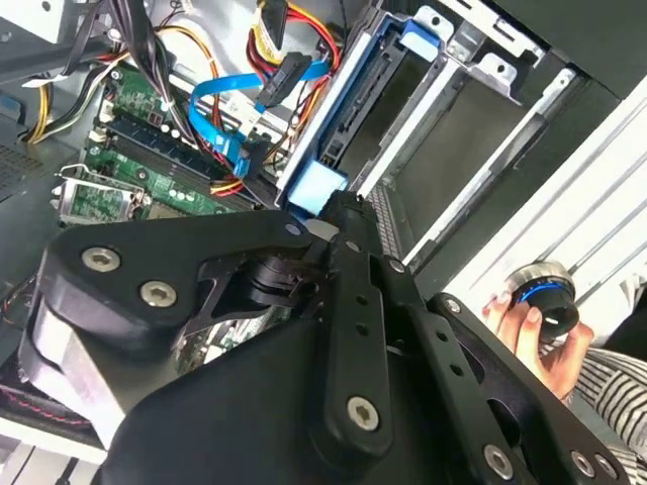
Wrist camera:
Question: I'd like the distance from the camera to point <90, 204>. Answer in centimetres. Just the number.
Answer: 37

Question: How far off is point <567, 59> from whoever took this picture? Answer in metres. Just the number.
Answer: 0.16

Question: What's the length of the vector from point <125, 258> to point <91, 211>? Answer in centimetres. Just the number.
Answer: 35

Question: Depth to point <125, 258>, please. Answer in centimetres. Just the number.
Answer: 7

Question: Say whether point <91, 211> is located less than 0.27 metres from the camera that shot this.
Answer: no

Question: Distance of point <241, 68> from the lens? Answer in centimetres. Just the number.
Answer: 32

